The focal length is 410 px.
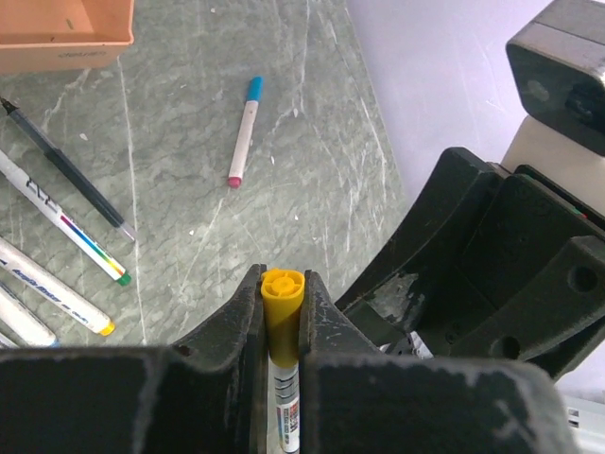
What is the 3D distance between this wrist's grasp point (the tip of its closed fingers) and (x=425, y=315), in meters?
0.084

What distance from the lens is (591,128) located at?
0.126 meters

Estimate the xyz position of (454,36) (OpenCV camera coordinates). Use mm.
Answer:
(215, -270, 573)

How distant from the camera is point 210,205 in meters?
0.364

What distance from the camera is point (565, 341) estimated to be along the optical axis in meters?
0.133

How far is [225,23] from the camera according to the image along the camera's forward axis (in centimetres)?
40.5

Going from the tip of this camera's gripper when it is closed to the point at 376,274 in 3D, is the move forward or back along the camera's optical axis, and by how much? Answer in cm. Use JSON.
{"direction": "forward", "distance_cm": 2.3}

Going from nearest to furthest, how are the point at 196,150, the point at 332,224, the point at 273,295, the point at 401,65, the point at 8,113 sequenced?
the point at 273,295 → the point at 8,113 → the point at 196,150 → the point at 332,224 → the point at 401,65

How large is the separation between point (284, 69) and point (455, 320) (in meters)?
0.368

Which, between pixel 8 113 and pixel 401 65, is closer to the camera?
pixel 8 113

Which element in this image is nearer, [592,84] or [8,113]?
[592,84]

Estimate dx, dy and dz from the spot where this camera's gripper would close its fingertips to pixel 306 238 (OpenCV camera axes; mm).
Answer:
(9, -5, 306)

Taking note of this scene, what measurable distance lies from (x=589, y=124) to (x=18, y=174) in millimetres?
290

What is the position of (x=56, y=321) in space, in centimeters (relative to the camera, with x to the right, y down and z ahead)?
(-15.9, 6.1, 26.2)

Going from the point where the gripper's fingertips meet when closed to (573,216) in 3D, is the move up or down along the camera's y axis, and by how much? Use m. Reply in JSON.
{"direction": "up", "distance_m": 0.022}

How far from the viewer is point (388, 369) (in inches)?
1.30

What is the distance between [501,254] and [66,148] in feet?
0.907

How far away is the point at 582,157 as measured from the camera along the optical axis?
138mm

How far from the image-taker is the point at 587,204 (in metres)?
0.141

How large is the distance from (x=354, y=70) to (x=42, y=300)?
1.586 feet

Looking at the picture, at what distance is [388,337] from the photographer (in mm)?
197

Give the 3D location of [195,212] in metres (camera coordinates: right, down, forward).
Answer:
(-0.092, -0.012, 0.351)

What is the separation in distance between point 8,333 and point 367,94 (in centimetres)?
51.5

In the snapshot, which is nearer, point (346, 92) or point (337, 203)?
point (337, 203)

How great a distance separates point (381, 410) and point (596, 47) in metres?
0.132

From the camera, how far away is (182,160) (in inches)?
13.73

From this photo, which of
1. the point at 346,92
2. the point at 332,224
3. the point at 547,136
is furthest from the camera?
the point at 346,92
